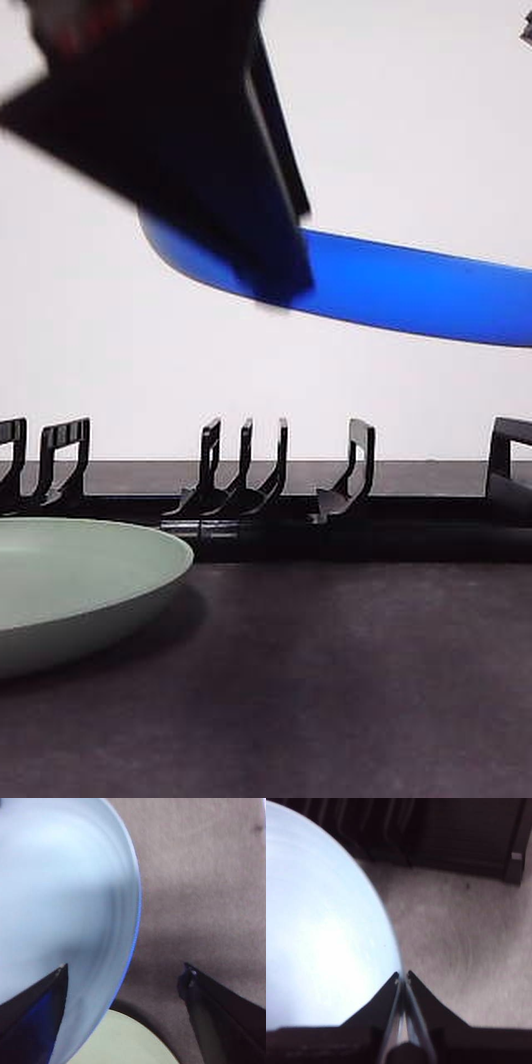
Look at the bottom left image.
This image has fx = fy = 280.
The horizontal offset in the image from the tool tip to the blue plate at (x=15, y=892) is 8.6 centimetres left.
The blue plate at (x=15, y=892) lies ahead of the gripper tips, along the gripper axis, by 10.5 centimetres.
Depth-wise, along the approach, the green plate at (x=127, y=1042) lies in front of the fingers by 12.2 centimetres.
